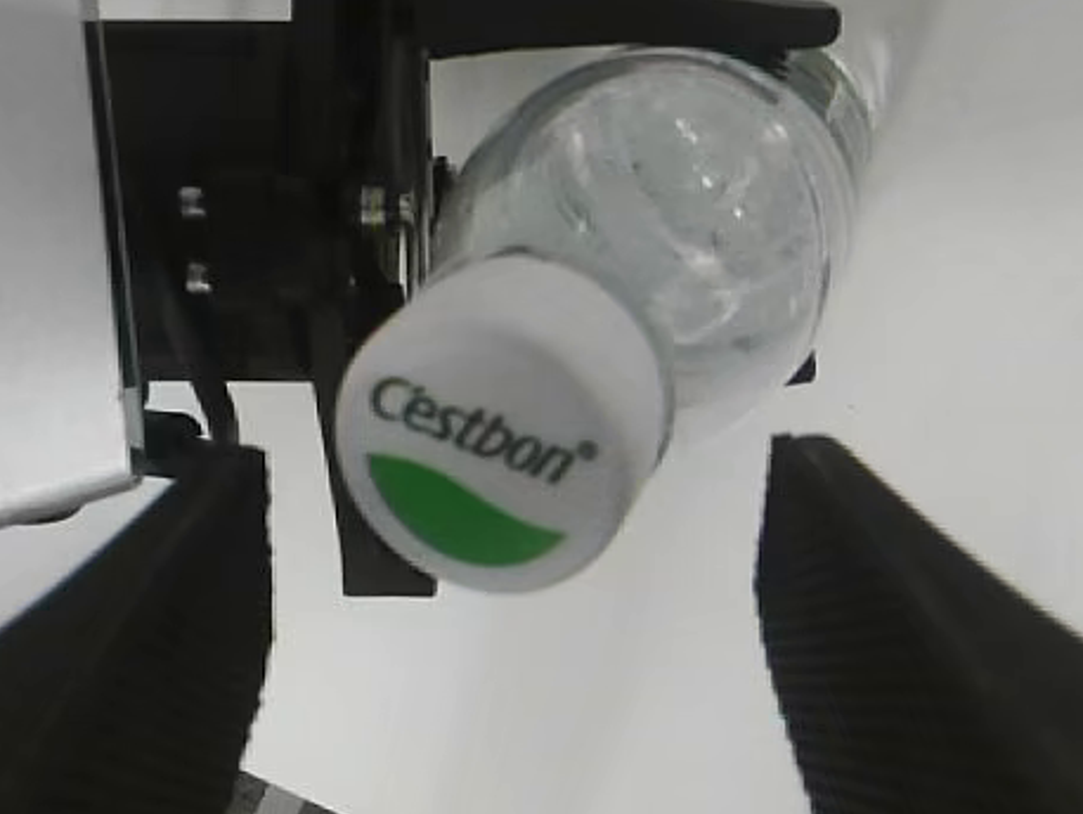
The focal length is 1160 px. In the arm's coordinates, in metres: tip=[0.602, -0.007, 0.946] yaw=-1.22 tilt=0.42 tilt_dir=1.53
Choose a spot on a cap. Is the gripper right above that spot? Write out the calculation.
Cap: pixel (502, 436)
Spot straight below the gripper: (517, 528)
Offset right in the picture ~ -0.002 m
Offset up in the picture ~ 0.010 m
Picture right, in the arm's axes = (cos(yaw), sin(yaw)) = (cos(-1.22), sin(-1.22)) = (0.344, -0.939)
Picture up, in the arm's axes = (-sin(yaw), cos(yaw)) = (0.939, 0.344)
Move = offset right * picture right + offset up * picture up = -0.002 * (0.344, -0.939) + 0.010 * (0.939, 0.344) = (0.009, 0.005) m
Goal = tip + move = (0.602, -0.007) + (0.009, 0.005) = (0.611, -0.002) m
Distance to move = sqrt(0.009**2 + 0.005**2) = 0.010 m
Lined up (within 0.02 m)? 0.010 < 0.02, so yes
